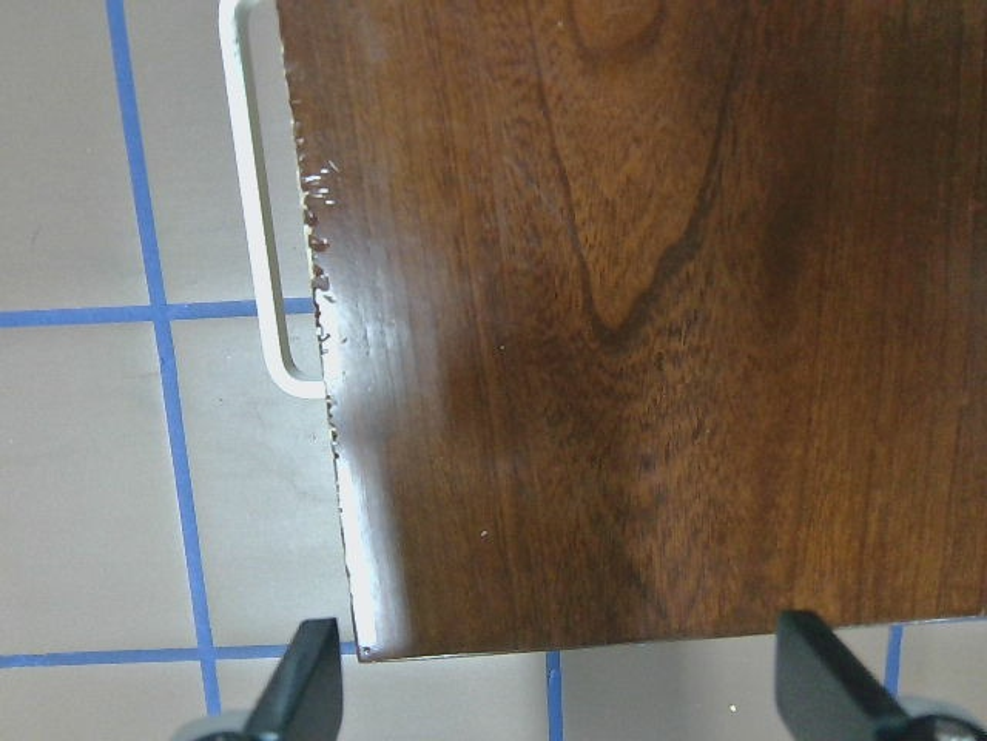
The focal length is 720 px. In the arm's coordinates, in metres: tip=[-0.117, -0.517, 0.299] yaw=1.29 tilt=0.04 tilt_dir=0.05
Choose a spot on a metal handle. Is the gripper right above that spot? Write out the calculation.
Metal handle: at (244, 122)
Going straight down, the gripper lands at: (530, 496)
Offset right in the picture: about -0.106 m
Offset up in the picture: about 0.138 m
Picture right, in the arm's axes = (cos(yaw), sin(yaw)) = (cos(1.29), sin(1.29)) = (0.277, 0.961)
Picture up, in the arm's axes = (-sin(yaw), cos(yaw)) = (-0.961, 0.277)
Move = offset right * picture right + offset up * picture up = -0.106 * (0.277, 0.961) + 0.138 * (-0.961, 0.277) = (-0.162, -0.064) m
New position = tip + move = (-0.117, -0.517) + (-0.162, -0.064) = (-0.279, -0.581) m
Length of the move = sqrt((-0.162)^2 + (-0.064)^2) = 0.174 m
Lined up (within 0.02 m)? 0.174 >= 0.02, so no
